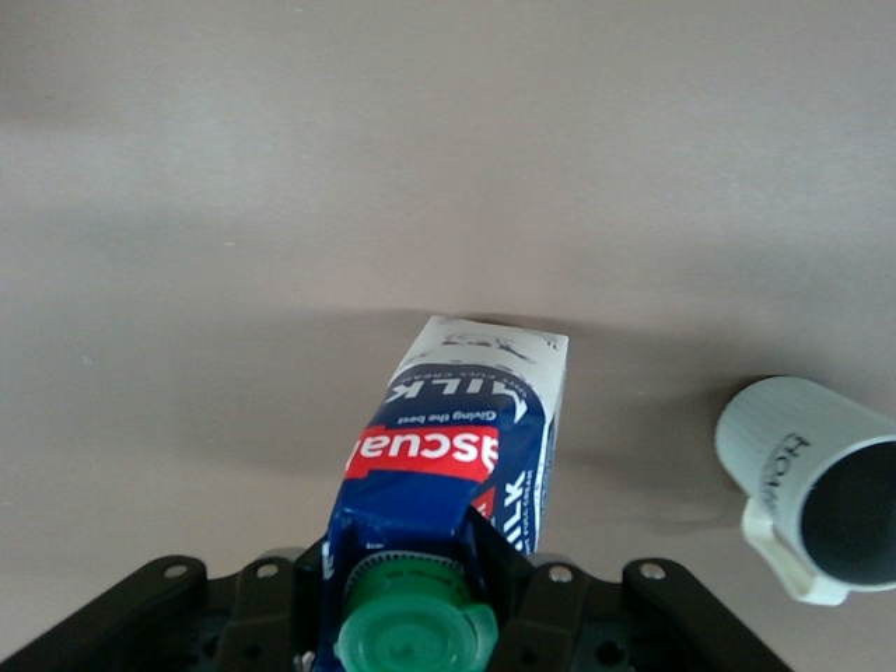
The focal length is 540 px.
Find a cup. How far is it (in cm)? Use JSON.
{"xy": [809, 455], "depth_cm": 25.4}
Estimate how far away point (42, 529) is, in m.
0.393
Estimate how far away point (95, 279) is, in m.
0.344
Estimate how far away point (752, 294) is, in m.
0.324
